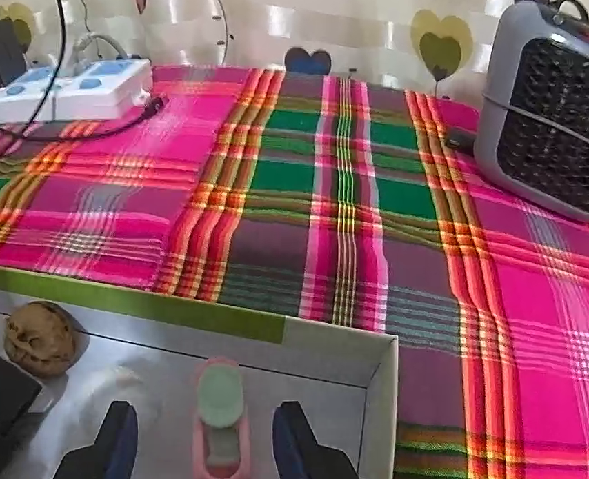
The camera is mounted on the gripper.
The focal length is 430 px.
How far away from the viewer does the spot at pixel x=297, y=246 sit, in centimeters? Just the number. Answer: 20.9
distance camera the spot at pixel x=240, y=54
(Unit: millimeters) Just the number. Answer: 407
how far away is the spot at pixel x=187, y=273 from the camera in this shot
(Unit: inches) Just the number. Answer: 7.5
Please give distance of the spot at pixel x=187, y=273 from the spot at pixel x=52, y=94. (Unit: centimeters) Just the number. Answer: 22.3
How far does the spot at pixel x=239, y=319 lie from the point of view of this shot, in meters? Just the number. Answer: 0.136
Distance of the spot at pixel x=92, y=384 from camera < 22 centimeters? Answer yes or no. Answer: Yes.
